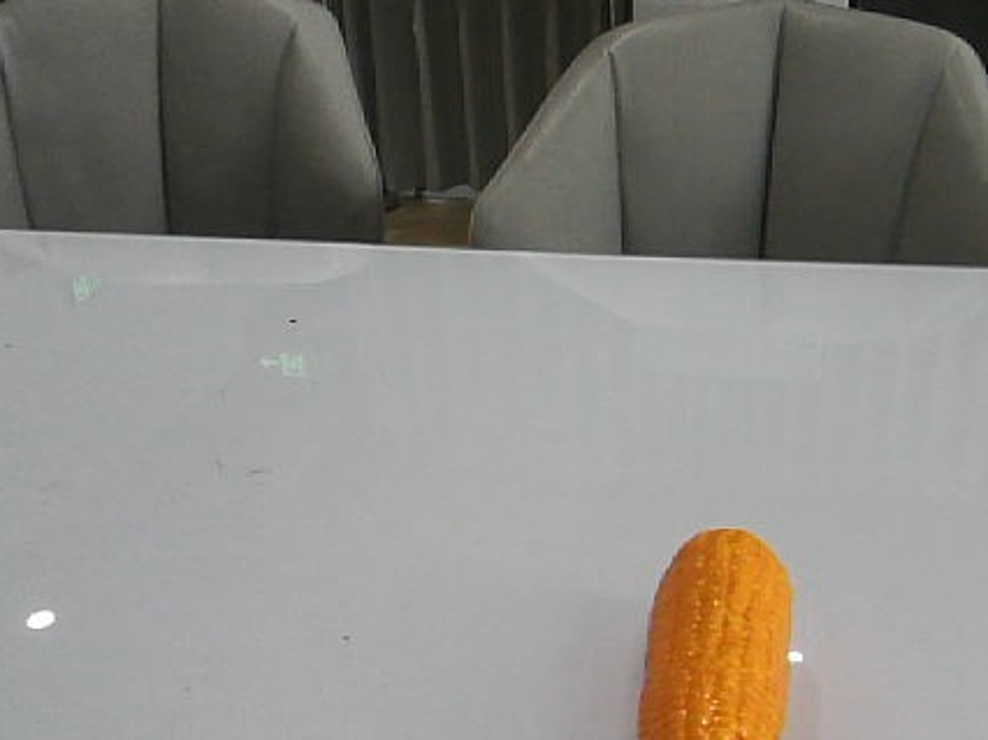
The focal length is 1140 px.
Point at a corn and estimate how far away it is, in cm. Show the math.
Pixel: (715, 683)
Edges: (646, 665), (787, 680)
Apparent size = √((787 - 646)² + (680 - 665)²) = 142 px
Real size ≈ 4.5 cm
Depth = focal length × real size / apparent size = 1140 × 4.5 / 142 = 36.1 cm
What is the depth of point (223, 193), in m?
1.15
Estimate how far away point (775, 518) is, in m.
0.52
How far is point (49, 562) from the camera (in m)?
0.47
